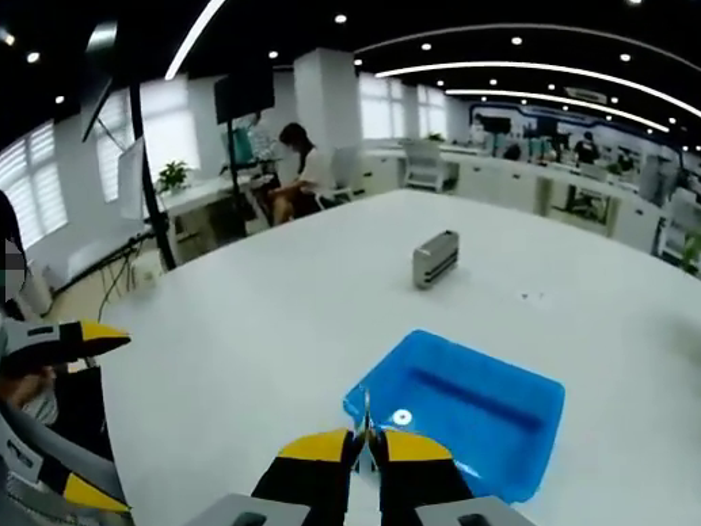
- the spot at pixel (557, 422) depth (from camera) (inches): 6
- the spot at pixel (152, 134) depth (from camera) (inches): 119
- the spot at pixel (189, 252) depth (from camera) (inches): 118
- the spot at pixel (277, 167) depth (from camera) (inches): 88
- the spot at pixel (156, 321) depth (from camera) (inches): 17
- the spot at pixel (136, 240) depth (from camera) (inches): 23
